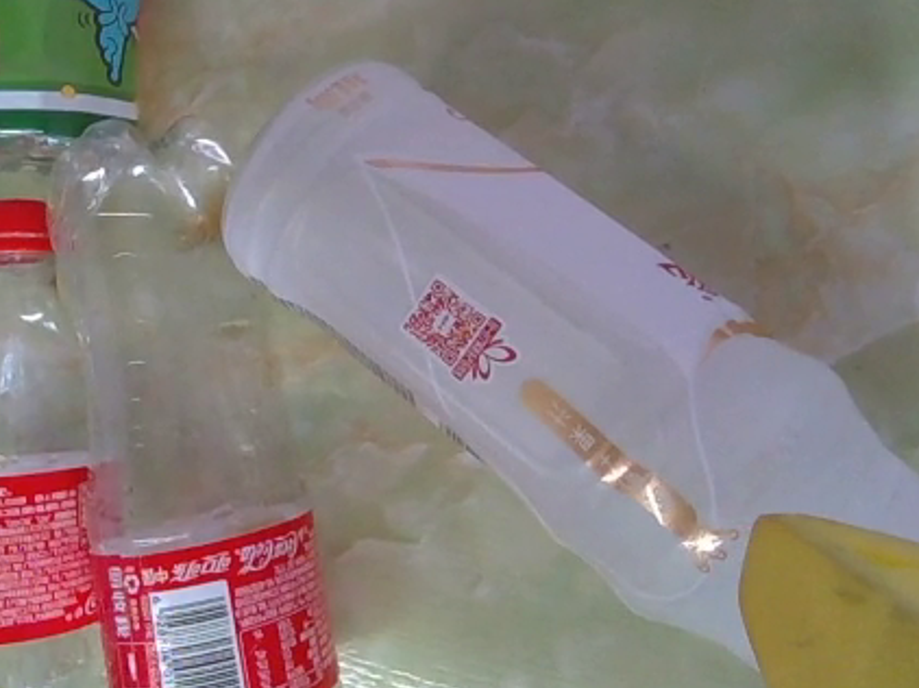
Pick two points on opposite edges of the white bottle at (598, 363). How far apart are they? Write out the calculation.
True span ≈ 6.0 cm
Endpoints: (501, 478), (681, 268)
Apparent span = sqrt((681 - 501)^2 + (478 - 268)^2) = 277 px
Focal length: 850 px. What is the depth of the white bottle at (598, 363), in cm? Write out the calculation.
Depth = focal length * true span / apparent span = 850 * 6.0 / 277 = 18.4 cm
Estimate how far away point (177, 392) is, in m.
0.27
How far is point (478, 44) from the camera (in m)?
0.26
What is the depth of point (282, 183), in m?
0.20
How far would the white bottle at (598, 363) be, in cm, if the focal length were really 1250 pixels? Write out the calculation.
Depth = focal length * true span / apparent span = 1250 * 6.0 / 277 = 27.1 cm
